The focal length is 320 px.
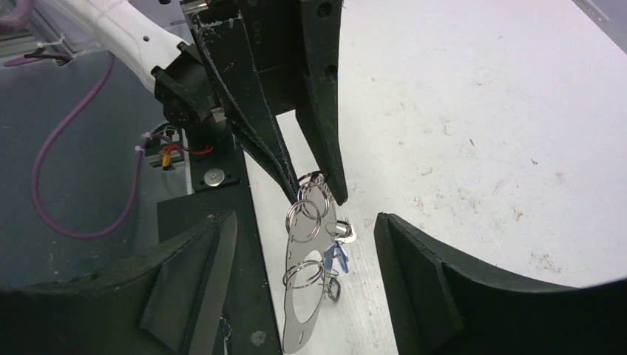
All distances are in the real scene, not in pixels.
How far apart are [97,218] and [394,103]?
0.48 m

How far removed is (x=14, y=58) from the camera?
1.957ft

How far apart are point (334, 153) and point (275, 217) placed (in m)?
0.27

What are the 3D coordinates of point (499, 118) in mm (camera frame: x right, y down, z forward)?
(304, -94, 515)

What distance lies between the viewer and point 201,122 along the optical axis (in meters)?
0.41

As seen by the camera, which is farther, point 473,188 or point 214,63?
point 473,188

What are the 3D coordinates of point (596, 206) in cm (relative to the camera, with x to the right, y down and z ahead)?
(39.7, 4.2, 44.1)

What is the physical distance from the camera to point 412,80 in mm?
556

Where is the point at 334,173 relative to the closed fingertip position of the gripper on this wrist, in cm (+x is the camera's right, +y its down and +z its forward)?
(1.7, -2.0, 4.2)

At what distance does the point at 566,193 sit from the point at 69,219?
27.89 inches

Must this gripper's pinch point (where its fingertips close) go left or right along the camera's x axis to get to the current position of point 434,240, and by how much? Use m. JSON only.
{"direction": "right", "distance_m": 0.042}

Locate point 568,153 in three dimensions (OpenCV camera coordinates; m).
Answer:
(0.390, -0.036, 0.481)

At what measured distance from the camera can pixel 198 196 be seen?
0.46 m

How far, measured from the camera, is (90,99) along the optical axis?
543mm

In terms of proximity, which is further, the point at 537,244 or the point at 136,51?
the point at 537,244

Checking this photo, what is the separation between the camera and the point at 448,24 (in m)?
0.62

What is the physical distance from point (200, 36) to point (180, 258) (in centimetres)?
9.9

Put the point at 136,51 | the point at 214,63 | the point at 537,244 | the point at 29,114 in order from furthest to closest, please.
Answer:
the point at 29,114, the point at 537,244, the point at 136,51, the point at 214,63

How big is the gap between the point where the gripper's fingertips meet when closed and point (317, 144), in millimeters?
63

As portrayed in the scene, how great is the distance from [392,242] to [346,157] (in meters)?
0.38

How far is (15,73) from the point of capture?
1.924ft

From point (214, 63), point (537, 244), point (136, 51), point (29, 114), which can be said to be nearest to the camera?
point (214, 63)

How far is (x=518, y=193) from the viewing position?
0.45m

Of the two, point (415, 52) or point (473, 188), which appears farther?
point (415, 52)

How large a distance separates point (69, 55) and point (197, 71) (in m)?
0.39

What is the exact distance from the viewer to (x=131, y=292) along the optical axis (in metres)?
0.06

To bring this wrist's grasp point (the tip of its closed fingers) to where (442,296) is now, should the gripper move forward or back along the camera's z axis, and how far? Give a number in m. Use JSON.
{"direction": "back", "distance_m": 0.075}
